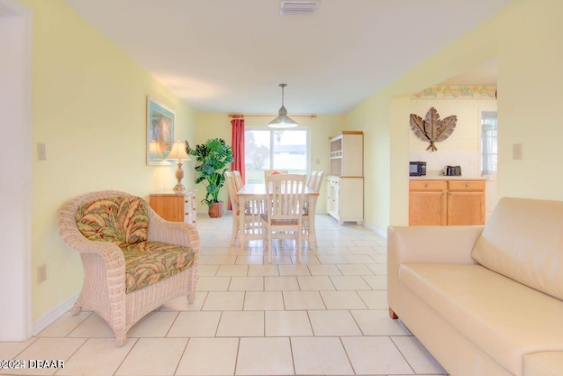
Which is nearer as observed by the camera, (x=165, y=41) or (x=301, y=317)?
(x=301, y=317)

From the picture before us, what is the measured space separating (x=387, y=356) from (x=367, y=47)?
9.04ft

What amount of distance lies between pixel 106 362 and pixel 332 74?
3737 mm

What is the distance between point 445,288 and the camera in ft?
5.13

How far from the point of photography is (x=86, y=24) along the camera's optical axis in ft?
8.65

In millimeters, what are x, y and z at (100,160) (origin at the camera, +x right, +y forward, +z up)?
(-1638, 2860, 252)

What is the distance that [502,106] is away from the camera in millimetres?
2459

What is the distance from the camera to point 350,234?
493 cm

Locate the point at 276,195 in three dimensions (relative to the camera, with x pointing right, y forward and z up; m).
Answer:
(-0.06, 3.52, -0.08)

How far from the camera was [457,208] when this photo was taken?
4663 mm

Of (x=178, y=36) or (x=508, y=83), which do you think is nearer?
(x=508, y=83)

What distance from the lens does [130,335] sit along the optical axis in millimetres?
1959

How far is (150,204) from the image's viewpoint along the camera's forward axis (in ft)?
12.9

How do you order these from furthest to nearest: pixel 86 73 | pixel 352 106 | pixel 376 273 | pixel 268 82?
pixel 352 106
pixel 268 82
pixel 376 273
pixel 86 73

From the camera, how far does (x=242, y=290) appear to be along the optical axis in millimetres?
2677

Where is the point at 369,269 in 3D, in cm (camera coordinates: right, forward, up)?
(90, 323, -83)

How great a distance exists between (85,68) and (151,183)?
1.82 meters

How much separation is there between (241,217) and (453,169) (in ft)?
11.6

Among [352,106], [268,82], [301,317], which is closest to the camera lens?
[301,317]

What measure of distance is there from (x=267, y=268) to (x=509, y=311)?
228cm

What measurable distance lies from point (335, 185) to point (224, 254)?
305 cm

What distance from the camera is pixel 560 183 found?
78.4 inches

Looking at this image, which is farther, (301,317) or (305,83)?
(305,83)
